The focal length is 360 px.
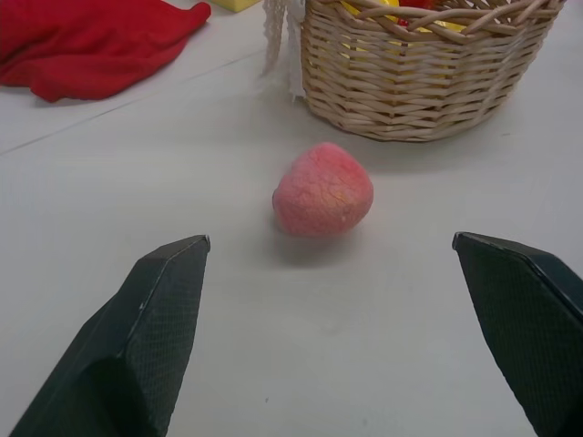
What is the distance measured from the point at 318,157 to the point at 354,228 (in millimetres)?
52

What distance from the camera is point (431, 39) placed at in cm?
21.2

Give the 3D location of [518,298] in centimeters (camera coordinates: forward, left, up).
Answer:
(7.3, -4.8, -1.6)

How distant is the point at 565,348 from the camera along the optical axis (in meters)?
0.061

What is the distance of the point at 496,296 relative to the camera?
8.0cm

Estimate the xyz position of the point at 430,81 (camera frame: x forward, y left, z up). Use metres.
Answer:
(0.233, -0.094, 0.092)

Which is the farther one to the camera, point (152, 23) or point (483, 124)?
point (152, 23)

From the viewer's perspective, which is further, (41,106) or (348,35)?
(41,106)

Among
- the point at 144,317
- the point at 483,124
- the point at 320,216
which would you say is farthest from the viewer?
the point at 483,124

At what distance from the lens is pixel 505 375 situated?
7.6cm

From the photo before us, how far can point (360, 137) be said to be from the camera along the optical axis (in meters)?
0.297

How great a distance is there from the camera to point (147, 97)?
0.358m

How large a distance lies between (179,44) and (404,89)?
0.293m

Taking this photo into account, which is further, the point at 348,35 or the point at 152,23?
the point at 152,23

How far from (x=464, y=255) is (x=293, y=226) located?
12.2cm

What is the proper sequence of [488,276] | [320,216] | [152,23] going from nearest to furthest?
1. [488,276]
2. [320,216]
3. [152,23]

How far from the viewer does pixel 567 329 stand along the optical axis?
0.060 metres

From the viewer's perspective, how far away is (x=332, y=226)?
203mm

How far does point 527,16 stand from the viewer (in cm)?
21.9

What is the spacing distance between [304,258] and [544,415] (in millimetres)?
158

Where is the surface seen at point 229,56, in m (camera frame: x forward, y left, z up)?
(0.402, 0.064, 0.185)

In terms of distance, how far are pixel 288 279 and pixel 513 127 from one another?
0.234 m

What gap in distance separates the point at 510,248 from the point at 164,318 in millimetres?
74
